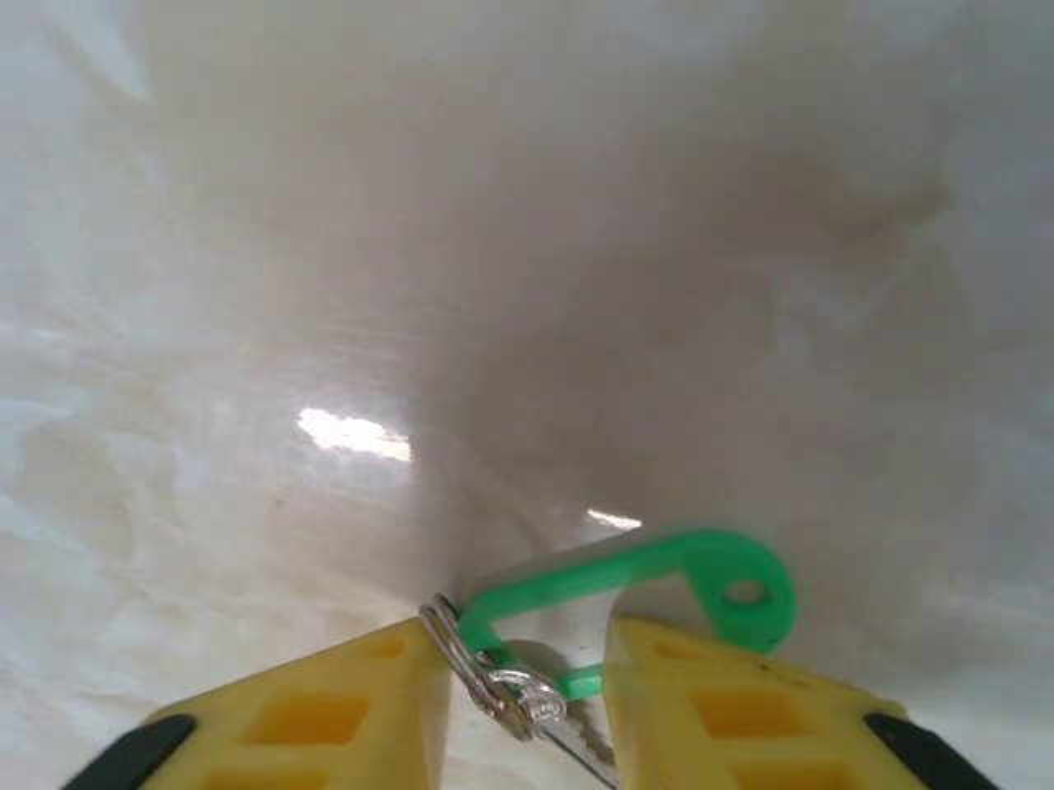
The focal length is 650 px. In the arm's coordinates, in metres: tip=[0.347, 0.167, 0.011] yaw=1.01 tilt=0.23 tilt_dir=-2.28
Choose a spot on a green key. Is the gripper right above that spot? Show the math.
Green key: pixel (643, 565)
Going straight down, the gripper lands at: (535, 632)
Offset right in the picture ~ 0.014 m
Offset up in the picture ~ 0.015 m
Picture right, in the arm's axes = (cos(yaw), sin(yaw)) = (cos(1.01), sin(1.01)) = (0.532, 0.847)
Picture up, in the arm's axes = (-sin(yaw), cos(yaw)) = (-0.847, 0.532)
Move = offset right * picture right + offset up * picture up = 0.014 * (0.532, 0.847) + 0.015 * (-0.847, 0.532) = (-0.005, 0.020) m
Target = tip + move = (0.347, 0.167) + (-0.005, 0.020) = (0.342, 0.187) m
Length of the move = sqrt((-0.005)**2 + 0.020**2) = 0.021 m
Lined up (within 0.02 m)? 0.021 >= 0.02, so no
